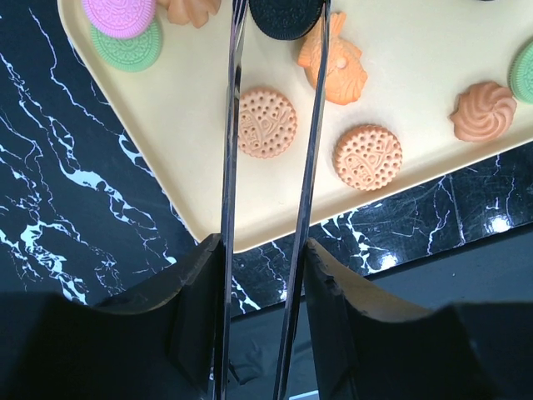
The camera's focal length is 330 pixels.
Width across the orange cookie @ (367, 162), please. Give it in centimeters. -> The width across the orange cookie @ (367, 162) works out to 4.8 cm.
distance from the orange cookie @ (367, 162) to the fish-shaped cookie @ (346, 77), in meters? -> Measured in 3D, the distance from the orange cookie @ (367, 162) to the fish-shaped cookie @ (346, 77) is 0.062 m.
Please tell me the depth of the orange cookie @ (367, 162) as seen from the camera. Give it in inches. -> The distance from the camera to the orange cookie @ (367, 162) is 9.2 in.
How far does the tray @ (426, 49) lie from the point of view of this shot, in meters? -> Seen from the camera, the tray @ (426, 49) lies at a depth of 0.213 m.
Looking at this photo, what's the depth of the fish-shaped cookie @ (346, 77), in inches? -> The fish-shaped cookie @ (346, 77) lies at roughly 8.1 in from the camera.
